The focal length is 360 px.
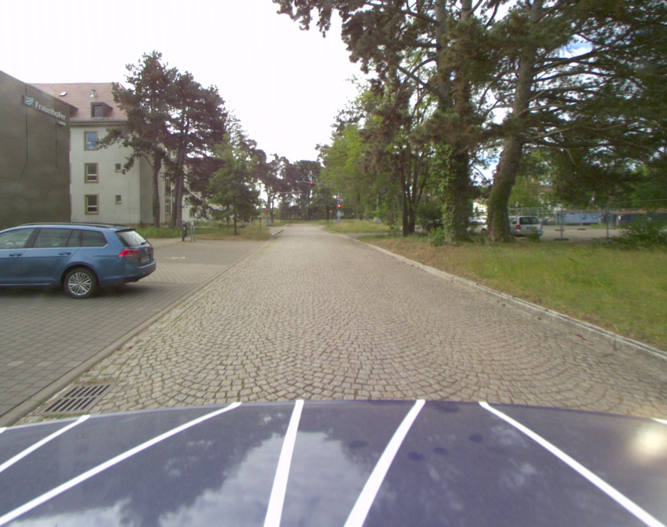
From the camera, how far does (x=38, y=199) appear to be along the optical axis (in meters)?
21.5

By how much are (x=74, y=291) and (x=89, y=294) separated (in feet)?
0.99

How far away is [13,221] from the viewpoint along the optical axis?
19.7 meters

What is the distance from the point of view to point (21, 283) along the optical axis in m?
6.41

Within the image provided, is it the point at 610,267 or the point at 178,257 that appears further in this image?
the point at 178,257

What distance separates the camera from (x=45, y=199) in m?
22.1

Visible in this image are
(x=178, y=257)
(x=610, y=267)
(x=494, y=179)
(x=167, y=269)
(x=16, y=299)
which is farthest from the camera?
(x=494, y=179)

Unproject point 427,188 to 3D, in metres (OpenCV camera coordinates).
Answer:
(6.56, -5.44, 25.77)

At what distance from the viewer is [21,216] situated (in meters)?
20.1

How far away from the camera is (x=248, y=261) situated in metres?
14.5

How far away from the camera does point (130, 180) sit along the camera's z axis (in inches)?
1415

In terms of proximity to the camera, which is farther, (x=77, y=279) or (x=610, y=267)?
(x=610, y=267)

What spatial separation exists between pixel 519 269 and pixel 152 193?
40538 mm

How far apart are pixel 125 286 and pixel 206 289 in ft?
7.18

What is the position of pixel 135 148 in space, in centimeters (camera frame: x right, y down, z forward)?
(-1731, -992, 2872)

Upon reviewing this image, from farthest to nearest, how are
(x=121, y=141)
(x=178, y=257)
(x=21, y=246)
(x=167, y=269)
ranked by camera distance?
(x=121, y=141), (x=178, y=257), (x=167, y=269), (x=21, y=246)

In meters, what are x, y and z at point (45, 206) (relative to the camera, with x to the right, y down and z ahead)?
(-19.49, -3.76, 22.14)

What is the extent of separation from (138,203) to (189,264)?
94.5 ft

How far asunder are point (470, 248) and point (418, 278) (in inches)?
167

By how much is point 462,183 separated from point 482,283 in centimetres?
682

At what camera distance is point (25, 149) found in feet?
66.0

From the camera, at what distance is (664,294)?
6.46 metres

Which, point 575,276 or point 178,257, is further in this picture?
point 178,257
